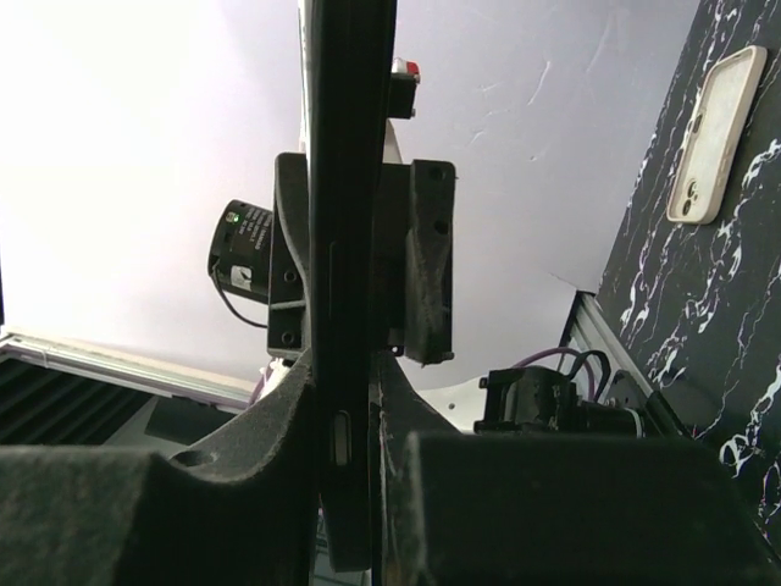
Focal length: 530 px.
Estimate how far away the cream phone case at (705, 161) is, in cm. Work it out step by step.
Actual size: about 15.5 cm
Opposite edges: (686, 223), (740, 50)
Size in the image = sqrt((740 - 686)^2 + (223 - 50)^2) = 181 px
Distance = focal length * actual size / size in the image = 530 * 15.5 / 181 = 45.4 cm
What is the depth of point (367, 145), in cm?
9.2
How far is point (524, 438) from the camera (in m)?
0.03
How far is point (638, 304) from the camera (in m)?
0.58
